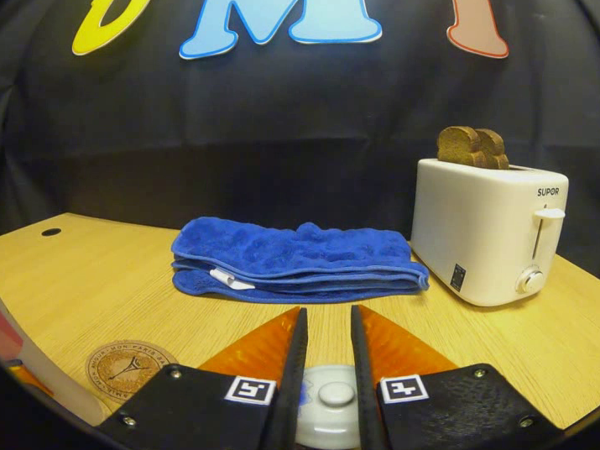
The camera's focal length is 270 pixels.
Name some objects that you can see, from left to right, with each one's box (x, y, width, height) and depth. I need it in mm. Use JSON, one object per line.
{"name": "blue towel", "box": [172, 217, 257, 86], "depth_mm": 296}
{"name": "white toaster", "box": [411, 159, 157, 147], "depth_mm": 212}
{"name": "brown bread slice", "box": [436, 126, 53, 42], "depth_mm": 304}
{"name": "brown bread slice", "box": [476, 128, 33, 42], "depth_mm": 281}

